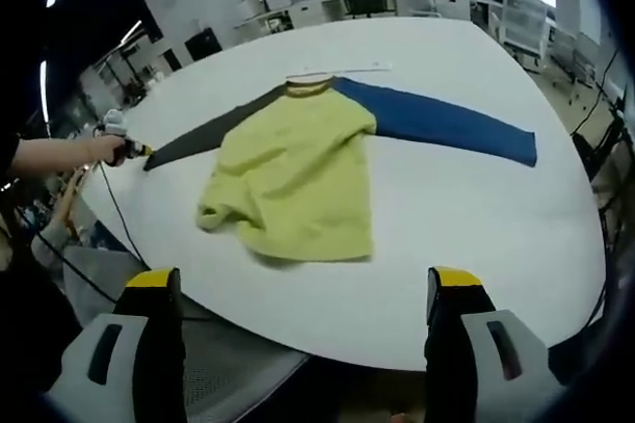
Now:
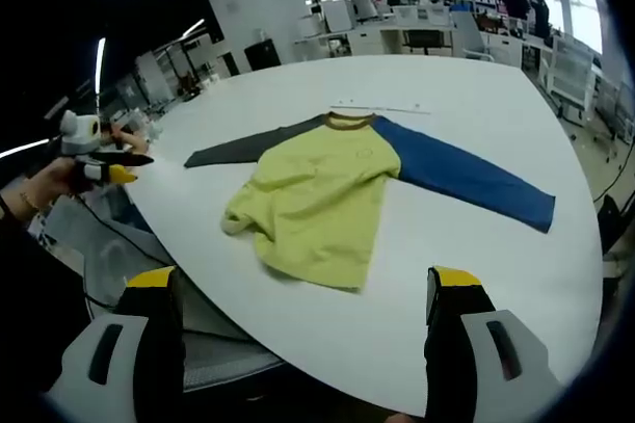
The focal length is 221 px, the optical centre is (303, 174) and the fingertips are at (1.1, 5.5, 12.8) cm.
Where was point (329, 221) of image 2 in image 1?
[316, 192]
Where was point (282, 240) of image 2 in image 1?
[270, 223]
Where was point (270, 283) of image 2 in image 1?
[266, 272]
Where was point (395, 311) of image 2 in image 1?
[408, 271]
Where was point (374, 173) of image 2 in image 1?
[350, 133]
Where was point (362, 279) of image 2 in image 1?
[368, 244]
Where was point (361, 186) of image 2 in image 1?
[339, 149]
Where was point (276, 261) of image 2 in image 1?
[270, 247]
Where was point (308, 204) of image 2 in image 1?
[287, 178]
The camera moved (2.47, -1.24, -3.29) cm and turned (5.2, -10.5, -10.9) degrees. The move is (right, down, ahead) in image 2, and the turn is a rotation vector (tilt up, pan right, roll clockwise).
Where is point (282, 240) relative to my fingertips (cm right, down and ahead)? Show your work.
In image 1: (270, 223)
Lens distortion: small
Corrected for the turn = (270, 223) rotated by (-5.2, 10.5, 10.9) degrees = (300, 240)
Shift in x = 300 - 282 = 18 px
Pixels from centre = 300 - 303 = -3 px
Depth = (focal length * move right - pixels from centre * move ahead) / shift = (221 * 2.47 - (-3) * (-3.29)) / 18 = (545.87 - 9.87) / 18 = 536 / 18 = 29.8 cm
Right of the camera ≈ -2.9 cm
Down from the camera ≈ 9.2 cm
From the fingertips = (right, down, depth) - fingertips = (-2.9, 9.2, 29.8) - (1.1, 5.5, 12.8) = (-4.0, 3.7, 17.0) cm
Between the fingers? no
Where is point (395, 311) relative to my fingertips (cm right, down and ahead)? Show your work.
In image 1: (408, 271)
Lens distortion: significant, but it mostly cancels in the depth
Corrected for the turn = (408, 271) rotated by (-5.2, 10.5, 10.9) degrees = (443, 334)
Shift in x = 443 - 395 = 48 px
Pixels from centre = 443 - 303 = 140 px
Depth = (focal length * move right - pixels from centre * move ahead) / shift = (221 * 2.47 - 140 * (-3.29)) / 48 = (545.87 - (-460.6)) / 48 = 1006.47 / 48 = 21.0 cm
Right of the camera ≈ 11.1 cm
Down from the camera ≈ 16.4 cm
From the fingertips = (right, down, depth) - fingertips = (11.1, 16.4, 21.0) - (1.1, 5.5, 12.8) = (10.0, 10.9, 8.2) cm
Between the fingers? no
